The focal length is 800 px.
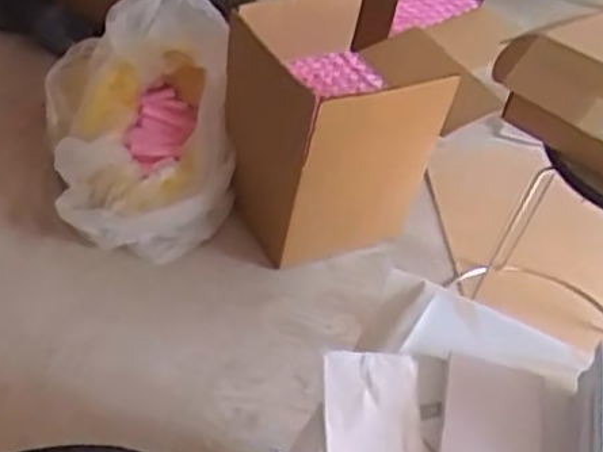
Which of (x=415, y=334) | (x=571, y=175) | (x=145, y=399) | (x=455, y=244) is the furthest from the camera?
(x=455, y=244)

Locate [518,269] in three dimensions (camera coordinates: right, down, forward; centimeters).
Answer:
(39.1, 8.2, 155.7)

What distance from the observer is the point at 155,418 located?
50.46 inches

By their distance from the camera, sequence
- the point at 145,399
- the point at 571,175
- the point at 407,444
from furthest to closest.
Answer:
the point at 145,399
the point at 571,175
the point at 407,444

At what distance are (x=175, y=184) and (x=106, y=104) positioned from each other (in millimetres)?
258

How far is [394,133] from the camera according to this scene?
1.291m

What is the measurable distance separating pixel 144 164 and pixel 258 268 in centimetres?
28.7

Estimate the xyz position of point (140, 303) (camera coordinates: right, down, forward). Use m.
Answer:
(-0.292, 0.141, 1.419)

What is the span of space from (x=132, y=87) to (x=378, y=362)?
92.0 centimetres

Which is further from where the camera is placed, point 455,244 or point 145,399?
point 455,244

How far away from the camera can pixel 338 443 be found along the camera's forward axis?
71.7 cm

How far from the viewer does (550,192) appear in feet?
4.874

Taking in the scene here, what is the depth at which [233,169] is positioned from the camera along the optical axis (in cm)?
147.5

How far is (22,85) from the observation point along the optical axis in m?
1.697

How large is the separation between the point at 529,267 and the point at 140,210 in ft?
2.366

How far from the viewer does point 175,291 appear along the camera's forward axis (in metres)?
1.452

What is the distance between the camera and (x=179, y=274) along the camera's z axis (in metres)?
1.477

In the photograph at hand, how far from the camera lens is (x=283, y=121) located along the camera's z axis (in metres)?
1.338

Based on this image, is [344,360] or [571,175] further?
[571,175]

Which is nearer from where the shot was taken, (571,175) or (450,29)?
(571,175)

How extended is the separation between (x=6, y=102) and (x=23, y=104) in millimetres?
76

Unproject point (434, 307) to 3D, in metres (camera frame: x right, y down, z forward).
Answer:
(0.133, 0.085, 0.851)

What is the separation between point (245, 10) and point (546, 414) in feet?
2.723
